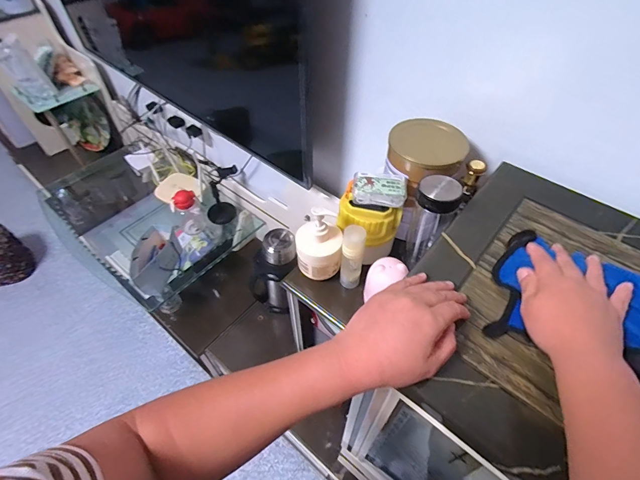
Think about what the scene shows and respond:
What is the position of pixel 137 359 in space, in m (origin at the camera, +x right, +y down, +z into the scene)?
(-0.804, 0.527, 1.531)

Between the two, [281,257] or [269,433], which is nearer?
[269,433]

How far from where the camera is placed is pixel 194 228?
130.1cm

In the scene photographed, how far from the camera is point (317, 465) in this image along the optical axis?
4.170 feet

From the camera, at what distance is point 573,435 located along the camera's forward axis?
0.952 feet

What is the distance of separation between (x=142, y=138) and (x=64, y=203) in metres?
0.436

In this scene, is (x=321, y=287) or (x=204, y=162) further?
(x=204, y=162)

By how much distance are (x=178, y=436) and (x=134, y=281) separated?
93.6 cm

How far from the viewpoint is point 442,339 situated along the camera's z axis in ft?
1.180

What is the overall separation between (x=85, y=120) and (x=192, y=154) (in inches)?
31.98

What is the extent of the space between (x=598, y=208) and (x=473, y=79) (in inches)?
13.56

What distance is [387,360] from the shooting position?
33.8 cm

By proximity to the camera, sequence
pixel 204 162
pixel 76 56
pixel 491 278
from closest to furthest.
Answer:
1. pixel 491 278
2. pixel 204 162
3. pixel 76 56

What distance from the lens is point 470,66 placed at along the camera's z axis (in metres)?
0.680

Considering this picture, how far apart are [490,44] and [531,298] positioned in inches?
20.17

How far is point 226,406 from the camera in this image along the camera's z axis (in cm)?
33.8

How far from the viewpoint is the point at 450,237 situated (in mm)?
483

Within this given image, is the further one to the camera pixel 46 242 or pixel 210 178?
pixel 46 242

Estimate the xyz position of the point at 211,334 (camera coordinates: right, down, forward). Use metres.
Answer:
(-0.438, 0.381, 1.407)

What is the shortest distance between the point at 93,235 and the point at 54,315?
41.7 cm

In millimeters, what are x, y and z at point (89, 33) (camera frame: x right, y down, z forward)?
(-1080, -967, 1627)

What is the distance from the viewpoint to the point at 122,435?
0.323m

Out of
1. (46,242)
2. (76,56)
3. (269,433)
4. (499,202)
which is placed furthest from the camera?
(46,242)
